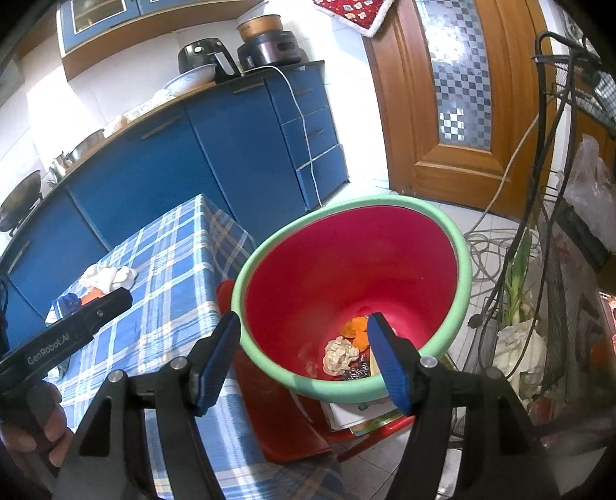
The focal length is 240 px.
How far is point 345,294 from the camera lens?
411 millimetres

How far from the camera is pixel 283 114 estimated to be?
92.9cm

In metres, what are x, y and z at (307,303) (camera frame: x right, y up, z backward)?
(0.004, -0.078, -0.375)

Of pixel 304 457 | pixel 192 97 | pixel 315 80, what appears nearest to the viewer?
pixel 304 457

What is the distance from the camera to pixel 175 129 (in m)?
0.622

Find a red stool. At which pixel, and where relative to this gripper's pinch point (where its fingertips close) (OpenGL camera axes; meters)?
[293,431], offset (-0.017, -0.195, -0.116)

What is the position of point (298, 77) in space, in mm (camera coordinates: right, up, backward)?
(-34, 848, -896)

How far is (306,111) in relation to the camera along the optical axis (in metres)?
1.017

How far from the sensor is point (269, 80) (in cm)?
80.1

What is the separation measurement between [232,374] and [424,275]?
0.877 feet

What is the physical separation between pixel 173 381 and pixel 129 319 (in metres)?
0.247

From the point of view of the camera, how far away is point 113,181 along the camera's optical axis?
1.714ft

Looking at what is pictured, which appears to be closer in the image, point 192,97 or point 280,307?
point 280,307

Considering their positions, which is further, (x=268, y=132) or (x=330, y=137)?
(x=330, y=137)

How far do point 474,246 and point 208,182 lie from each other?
1.110 meters

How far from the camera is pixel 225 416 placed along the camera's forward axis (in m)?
0.127

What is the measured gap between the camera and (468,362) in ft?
1.721

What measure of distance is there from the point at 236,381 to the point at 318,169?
3.925 feet
